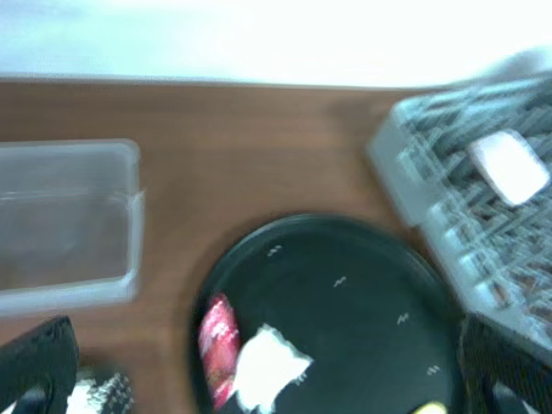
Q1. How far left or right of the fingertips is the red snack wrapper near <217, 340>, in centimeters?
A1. Just about 6.2 cm to the left.

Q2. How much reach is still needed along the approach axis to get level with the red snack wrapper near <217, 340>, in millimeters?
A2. 262 mm from the fingertips.

